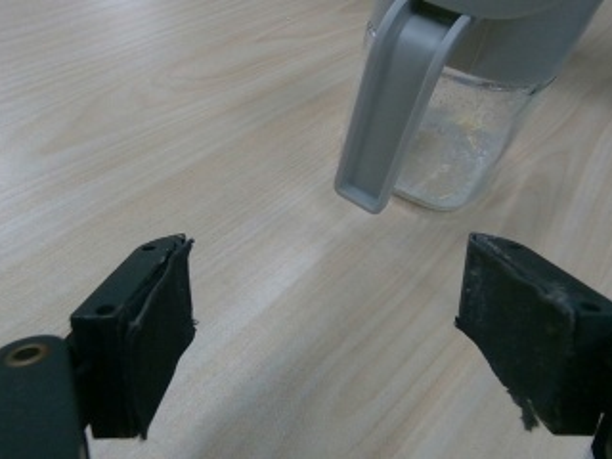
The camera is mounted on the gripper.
### Pick the farther one: pixel column 249, row 102 or pixel column 316, row 402.
Pixel column 249, row 102.

### Could you estimate how far pixel column 33, row 377 is from the camera? A rough figure will do.
~59 millimetres.

### Depth to pixel column 262, row 104, please. A rough figure will do.
~237 millimetres.

### From where this photo was taken, how far away is pixel column 100, row 153? A rough figure will do.
~196 millimetres.

### Need the closer of pixel column 67, row 20 and pixel column 396, row 287 to the camera.
Pixel column 396, row 287.

### How far from pixel column 316, row 402 is pixel column 396, row 287? A rough figure will do.
~57 millimetres.

### Measure how far pixel column 100, row 153 and pixel column 33, row 377 are from each other. A rough figure will do.
~159 millimetres.

### Could you work out the distance between pixel column 249, row 102 and pixel column 262, row 104? A rough figure will do.
~8 millimetres.

